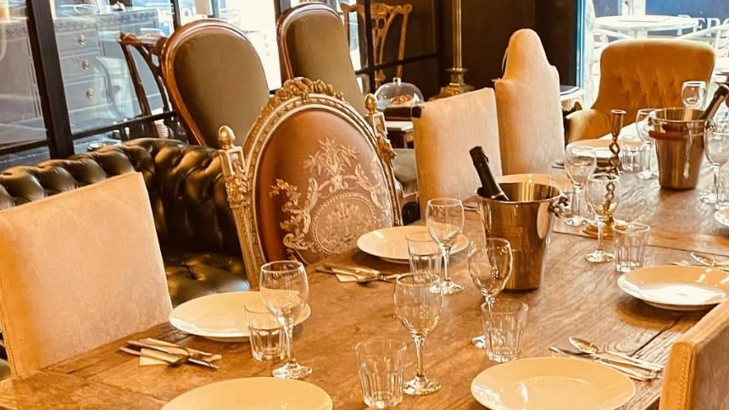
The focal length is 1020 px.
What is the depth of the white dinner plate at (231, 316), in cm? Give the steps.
Endpoints: (170, 323), (311, 309)
True size ≈ 25.0 cm
Size in the image = √((311 - 170)² + (323 - 309)²) = 142 px
Depth = focal length · true size / size in the image = 1020 · 25.0 / 142 = 179.6 cm
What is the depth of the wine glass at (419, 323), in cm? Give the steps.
Endpoints: (418, 274), (418, 395)
True size ≈ 18.8 cm
Size in the image = 395 - 274 = 121 px
Depth = focal length · true size / size in the image = 1020 · 18.8 / 121 = 158.5 cm
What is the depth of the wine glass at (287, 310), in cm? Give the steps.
Endpoints: (283, 260), (287, 379)
True size ≈ 19.1 cm
Size in the image = √((287 - 283)² + (379 - 260)²) = 119 px
Depth = focal length · true size / size in the image = 1020 · 19.1 / 119 = 163.7 cm
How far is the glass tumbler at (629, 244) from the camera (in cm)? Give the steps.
Endpoints: (630, 222), (630, 270)
True size ≈ 9.6 cm
Size in the image = 270 - 222 = 48 px
Depth = focal length · true size / size in the image = 1020 · 9.6 / 48 = 204.0 cm
